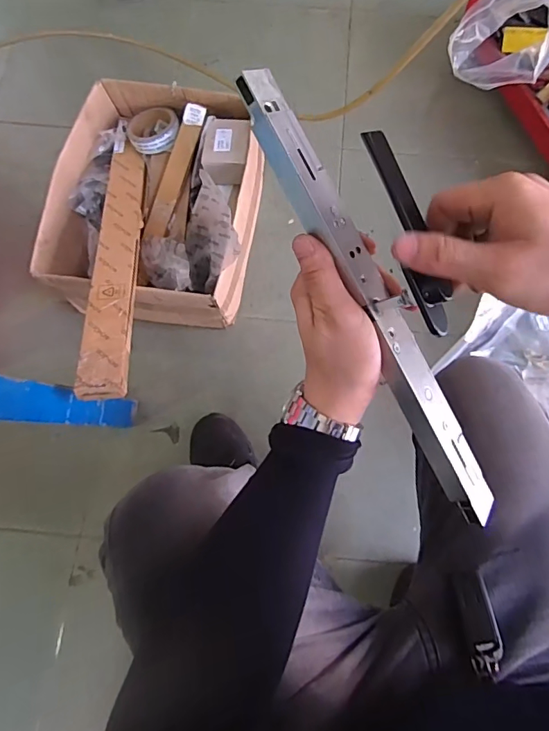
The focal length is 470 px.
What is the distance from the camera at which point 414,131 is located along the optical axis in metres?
0.96

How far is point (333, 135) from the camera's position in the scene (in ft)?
3.20

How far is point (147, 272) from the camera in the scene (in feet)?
2.65

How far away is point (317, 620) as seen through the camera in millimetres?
456

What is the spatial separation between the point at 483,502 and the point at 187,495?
9.05 inches

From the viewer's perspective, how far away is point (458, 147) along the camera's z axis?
3.127ft

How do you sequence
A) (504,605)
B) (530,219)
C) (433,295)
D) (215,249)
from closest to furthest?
1. (530,219)
2. (433,295)
3. (504,605)
4. (215,249)

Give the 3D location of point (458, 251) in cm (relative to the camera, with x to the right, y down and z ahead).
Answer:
(10.2, -6.4, 24.3)

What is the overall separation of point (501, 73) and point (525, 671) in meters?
0.99

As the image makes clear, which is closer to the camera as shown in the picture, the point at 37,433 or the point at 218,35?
the point at 37,433

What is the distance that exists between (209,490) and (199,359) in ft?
1.76

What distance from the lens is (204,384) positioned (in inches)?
36.63

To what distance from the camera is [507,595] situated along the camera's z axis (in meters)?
0.50

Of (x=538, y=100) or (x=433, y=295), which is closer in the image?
(x=433, y=295)

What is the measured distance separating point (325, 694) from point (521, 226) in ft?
1.38

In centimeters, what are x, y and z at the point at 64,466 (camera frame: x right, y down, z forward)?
(-37.7, 16.6, 93.2)

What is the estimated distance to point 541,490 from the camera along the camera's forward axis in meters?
0.54

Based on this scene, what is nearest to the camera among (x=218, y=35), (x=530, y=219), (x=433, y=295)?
(x=530, y=219)

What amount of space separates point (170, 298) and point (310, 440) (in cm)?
51.2

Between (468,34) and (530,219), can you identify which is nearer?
(530,219)

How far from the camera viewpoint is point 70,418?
708mm

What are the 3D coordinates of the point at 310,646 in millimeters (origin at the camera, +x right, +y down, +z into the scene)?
(33, 226, 443)

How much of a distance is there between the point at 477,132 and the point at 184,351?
2.576ft
